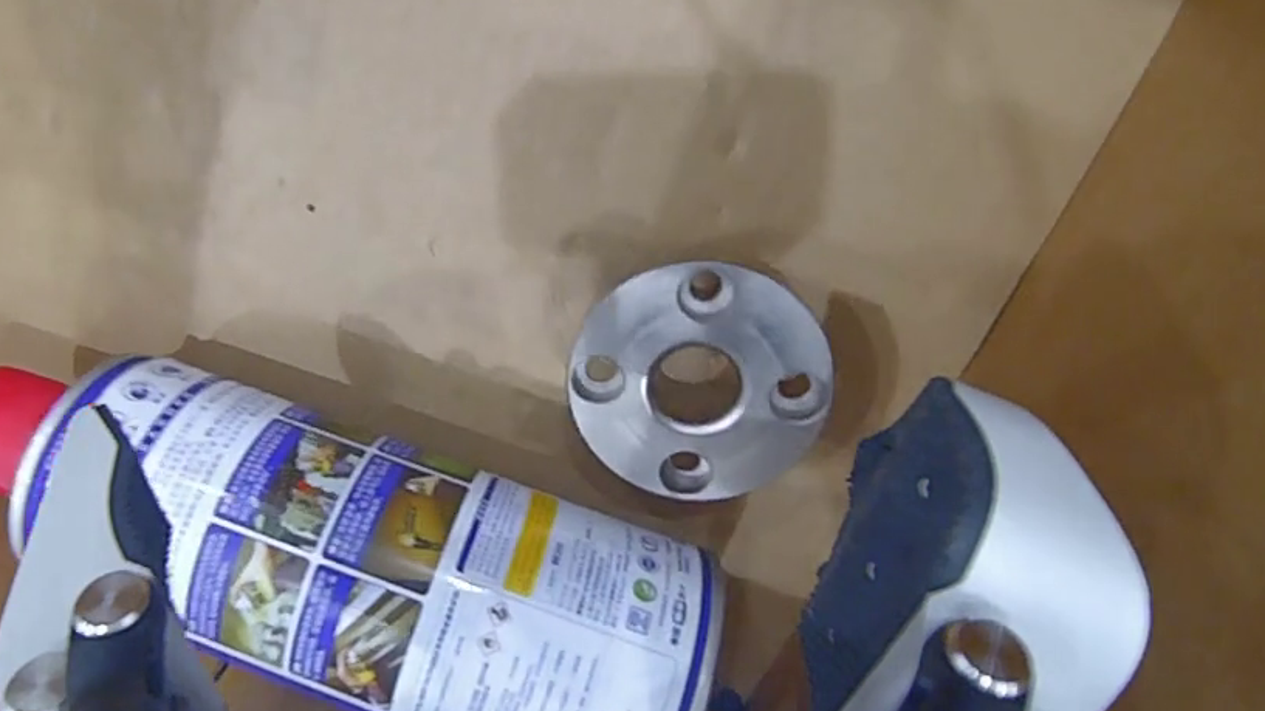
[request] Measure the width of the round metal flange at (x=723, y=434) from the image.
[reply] 5.6 cm
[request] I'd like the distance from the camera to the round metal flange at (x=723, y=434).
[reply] 16.4 cm
